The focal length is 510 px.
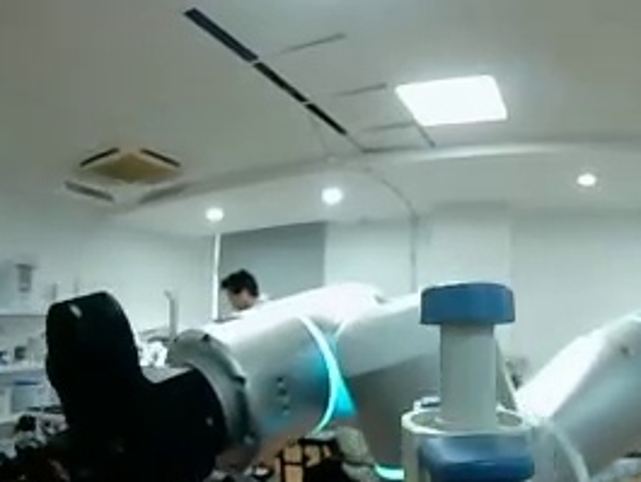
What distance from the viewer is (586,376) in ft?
1.027

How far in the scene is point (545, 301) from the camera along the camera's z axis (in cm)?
481.9

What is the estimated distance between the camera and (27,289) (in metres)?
4.325

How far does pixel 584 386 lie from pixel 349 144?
3.774 m

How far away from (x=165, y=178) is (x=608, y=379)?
4.664 metres

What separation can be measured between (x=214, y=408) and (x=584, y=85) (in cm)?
309.9

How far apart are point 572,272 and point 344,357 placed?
5.116 m

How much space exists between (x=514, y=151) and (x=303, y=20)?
202.7 cm

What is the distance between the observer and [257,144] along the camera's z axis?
3.989 m

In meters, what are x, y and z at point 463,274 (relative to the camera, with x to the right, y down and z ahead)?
(1.467, 0.339, 5.160)

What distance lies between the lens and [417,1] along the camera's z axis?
217.1 centimetres

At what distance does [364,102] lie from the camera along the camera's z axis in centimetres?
326.9

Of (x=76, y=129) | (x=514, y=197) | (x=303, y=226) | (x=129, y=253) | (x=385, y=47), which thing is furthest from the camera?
(x=303, y=226)

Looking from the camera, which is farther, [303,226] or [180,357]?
[303,226]

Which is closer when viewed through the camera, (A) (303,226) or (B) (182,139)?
(B) (182,139)

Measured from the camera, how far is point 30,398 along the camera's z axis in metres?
4.033

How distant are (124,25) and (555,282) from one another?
176.04 inches

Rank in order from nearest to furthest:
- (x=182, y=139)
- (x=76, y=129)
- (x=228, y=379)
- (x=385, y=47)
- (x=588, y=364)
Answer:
(x=228, y=379)
(x=588, y=364)
(x=385, y=47)
(x=76, y=129)
(x=182, y=139)

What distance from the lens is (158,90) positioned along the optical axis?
300.8cm

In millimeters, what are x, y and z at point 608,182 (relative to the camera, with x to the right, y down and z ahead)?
(2455, -614, 4008)

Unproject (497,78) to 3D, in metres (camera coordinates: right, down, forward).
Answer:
(0.964, -0.993, 2.811)

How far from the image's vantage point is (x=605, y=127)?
126.13 inches

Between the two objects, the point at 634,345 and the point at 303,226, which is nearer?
the point at 634,345
